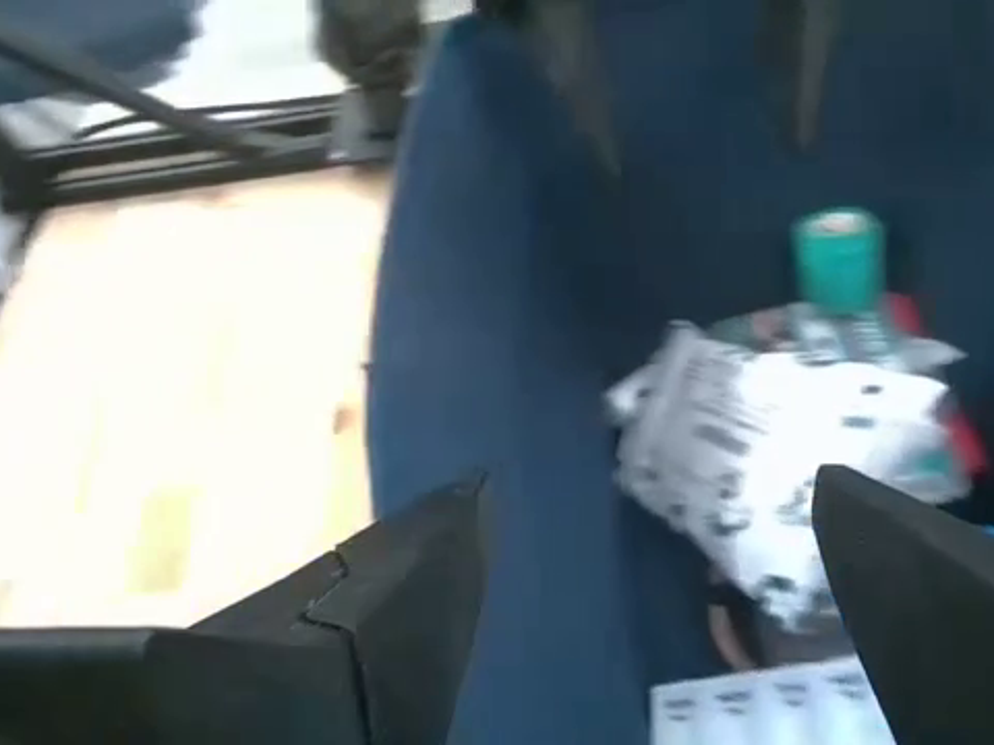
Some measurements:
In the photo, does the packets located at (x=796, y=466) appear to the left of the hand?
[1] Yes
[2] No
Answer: [2]
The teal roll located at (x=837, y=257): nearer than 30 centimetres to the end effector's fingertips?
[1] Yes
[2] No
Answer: [2]
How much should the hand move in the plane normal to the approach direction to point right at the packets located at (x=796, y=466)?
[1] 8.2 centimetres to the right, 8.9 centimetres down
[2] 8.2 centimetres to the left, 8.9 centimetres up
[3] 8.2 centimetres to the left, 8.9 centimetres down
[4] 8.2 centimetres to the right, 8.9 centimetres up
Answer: [1]
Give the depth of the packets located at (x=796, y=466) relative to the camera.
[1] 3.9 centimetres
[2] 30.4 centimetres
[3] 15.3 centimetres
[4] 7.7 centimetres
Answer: [2]
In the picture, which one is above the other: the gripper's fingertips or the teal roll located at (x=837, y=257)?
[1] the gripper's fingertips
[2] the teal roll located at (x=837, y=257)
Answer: [2]
